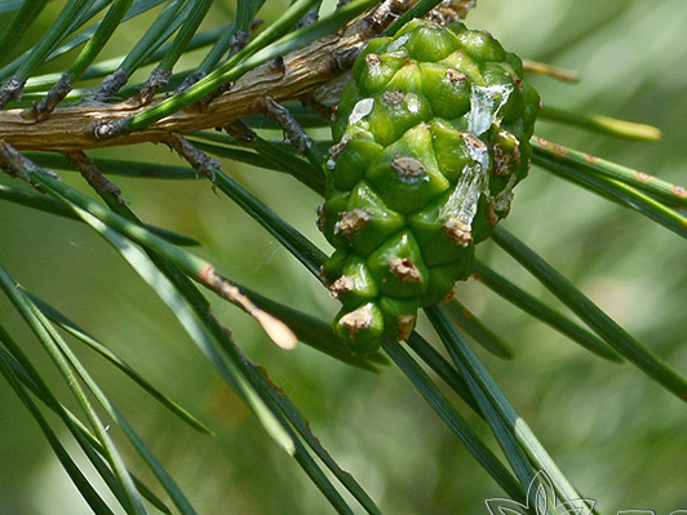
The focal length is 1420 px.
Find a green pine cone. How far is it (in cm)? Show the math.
Pixel: (419, 171)
Endpoints: (359, 351), (468, 29)
Size in pixels = sqrt((468 - 359)**2 + (351 - 29)**2) = 340 px
Actual size ~ 3.4 cm
Depth = focal length * actual size / size in pixels = 1420 * 3.4 / 340 = 14.2 cm
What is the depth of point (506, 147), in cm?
14.5
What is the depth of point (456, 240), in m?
0.140
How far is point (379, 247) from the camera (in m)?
0.140
